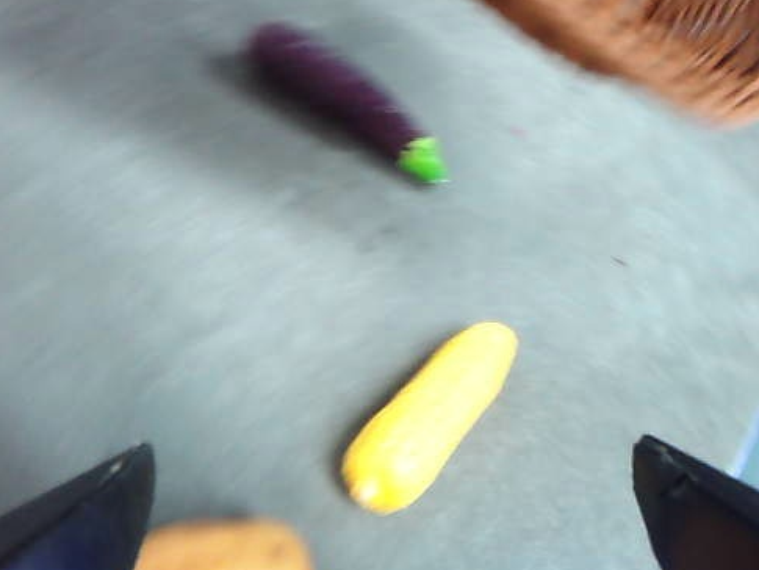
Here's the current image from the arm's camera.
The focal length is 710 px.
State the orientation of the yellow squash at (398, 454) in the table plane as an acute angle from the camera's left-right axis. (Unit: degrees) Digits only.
54
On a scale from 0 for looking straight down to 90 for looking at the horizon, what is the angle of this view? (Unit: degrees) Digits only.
39
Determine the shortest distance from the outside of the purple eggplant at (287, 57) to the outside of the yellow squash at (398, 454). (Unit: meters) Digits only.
0.13
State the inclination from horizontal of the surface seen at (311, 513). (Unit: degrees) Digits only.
0
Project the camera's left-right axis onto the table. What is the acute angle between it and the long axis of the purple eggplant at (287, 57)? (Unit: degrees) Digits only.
36
